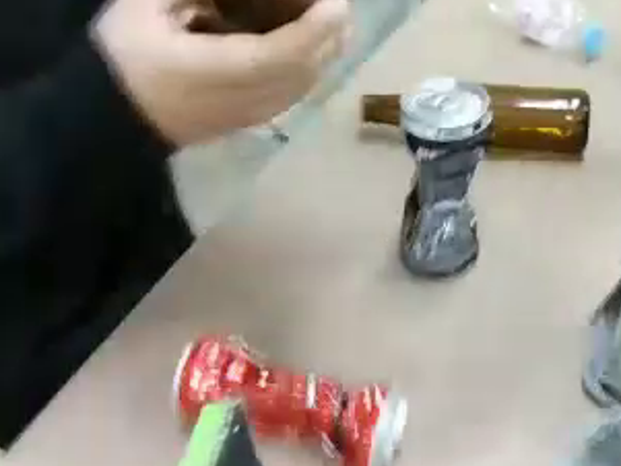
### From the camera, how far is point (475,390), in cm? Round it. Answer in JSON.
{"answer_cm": 43}

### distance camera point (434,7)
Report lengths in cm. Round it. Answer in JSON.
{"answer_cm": 84}

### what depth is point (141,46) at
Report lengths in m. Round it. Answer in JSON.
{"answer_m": 0.33}

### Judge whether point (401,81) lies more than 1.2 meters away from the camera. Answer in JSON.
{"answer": false}

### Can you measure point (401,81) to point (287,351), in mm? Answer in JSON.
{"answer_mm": 343}

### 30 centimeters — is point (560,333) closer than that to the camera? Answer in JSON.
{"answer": false}

